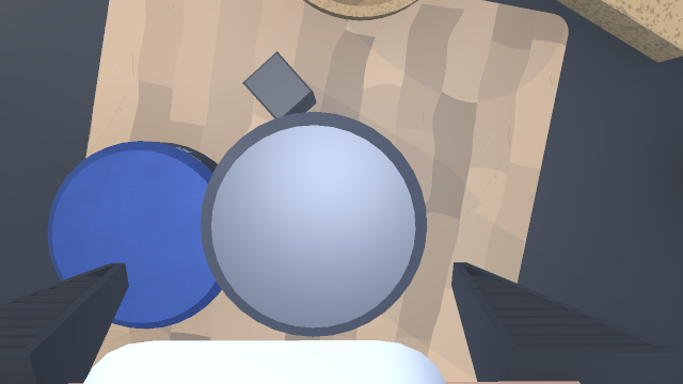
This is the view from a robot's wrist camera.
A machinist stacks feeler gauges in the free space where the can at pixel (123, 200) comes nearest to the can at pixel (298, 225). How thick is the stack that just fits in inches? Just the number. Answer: 0.2
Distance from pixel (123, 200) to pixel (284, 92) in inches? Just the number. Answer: 3.4
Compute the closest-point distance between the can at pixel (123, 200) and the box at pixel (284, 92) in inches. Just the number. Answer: 1.5
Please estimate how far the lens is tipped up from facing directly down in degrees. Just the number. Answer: 4
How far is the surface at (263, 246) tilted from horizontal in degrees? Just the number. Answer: 0
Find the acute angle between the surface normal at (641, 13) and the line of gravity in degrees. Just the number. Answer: 0
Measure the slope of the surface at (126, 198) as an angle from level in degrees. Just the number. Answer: 0
